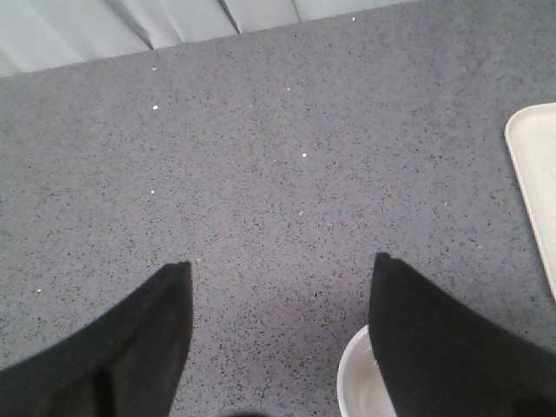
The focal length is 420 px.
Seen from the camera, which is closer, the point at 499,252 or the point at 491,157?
the point at 499,252

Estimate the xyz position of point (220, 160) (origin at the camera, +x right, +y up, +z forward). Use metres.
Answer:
(-0.071, 0.035, 0.514)

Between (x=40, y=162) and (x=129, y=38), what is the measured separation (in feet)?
0.721

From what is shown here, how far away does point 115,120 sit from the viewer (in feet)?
1.953

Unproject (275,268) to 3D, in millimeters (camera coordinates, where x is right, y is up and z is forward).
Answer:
(-3, -79, 429)

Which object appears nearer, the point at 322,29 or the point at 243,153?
the point at 243,153

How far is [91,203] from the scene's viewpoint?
532 mm

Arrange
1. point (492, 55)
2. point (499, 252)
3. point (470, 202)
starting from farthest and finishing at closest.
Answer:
point (492, 55), point (470, 202), point (499, 252)

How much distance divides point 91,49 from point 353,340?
58.9 centimetres

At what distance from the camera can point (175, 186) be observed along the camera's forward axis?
51.2cm

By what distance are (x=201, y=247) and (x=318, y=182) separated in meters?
0.146

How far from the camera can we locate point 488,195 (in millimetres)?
410

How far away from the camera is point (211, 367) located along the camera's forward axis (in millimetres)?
398

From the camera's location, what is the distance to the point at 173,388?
0.334 feet

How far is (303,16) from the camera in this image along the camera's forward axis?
59.5 centimetres

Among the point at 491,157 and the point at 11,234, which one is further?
the point at 11,234

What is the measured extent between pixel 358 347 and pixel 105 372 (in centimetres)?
27.1

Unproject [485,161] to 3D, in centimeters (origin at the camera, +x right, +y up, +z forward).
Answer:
(20.6, 2.8, 42.8)

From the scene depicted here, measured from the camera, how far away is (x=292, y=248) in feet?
1.427

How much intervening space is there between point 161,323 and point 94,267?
0.437 m

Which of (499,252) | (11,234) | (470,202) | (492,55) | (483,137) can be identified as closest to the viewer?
(499,252)

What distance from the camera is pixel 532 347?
2.88 inches

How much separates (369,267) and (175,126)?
0.312 metres
